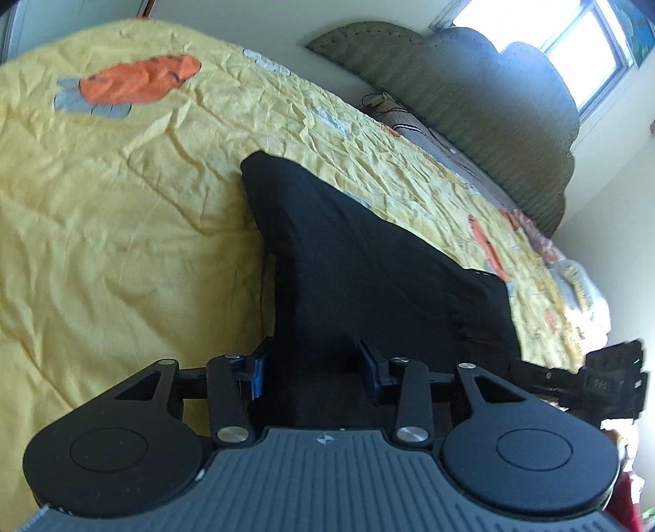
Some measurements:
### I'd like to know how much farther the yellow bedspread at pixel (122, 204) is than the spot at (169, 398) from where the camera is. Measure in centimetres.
8.0 centimetres

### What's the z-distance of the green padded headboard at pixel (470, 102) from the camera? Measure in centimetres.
118.8 centimetres

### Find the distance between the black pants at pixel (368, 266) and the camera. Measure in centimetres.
19.5 centimetres

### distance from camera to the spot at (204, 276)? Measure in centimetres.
16.1 centimetres

